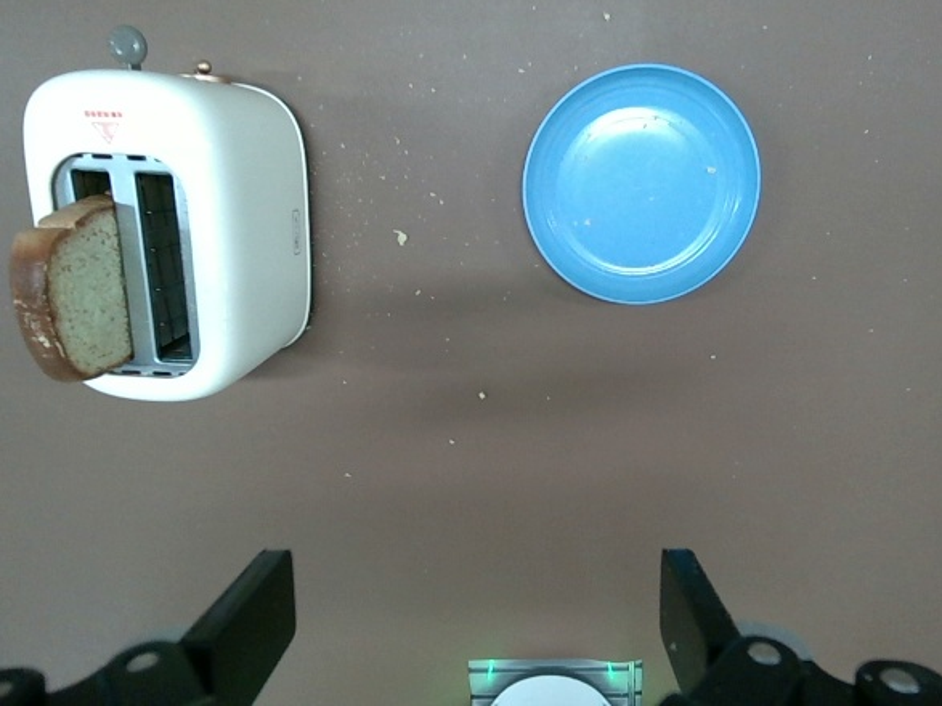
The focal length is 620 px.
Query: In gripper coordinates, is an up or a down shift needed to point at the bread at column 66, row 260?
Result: Up.
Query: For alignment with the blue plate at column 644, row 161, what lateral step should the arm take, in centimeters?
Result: Right by 11.7 cm.
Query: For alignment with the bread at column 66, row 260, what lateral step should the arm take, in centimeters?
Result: Left by 25.5 cm.
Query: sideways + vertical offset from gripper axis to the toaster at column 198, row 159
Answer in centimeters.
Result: Left by 19.3 cm / up by 14.8 cm.
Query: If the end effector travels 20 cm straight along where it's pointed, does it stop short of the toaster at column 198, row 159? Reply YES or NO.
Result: YES.
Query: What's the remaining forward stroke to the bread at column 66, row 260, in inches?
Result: 8.0 in.
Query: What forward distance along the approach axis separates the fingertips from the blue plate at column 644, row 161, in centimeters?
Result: 38.2 cm.
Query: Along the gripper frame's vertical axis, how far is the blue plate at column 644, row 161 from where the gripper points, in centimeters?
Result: Up by 17.2 cm.
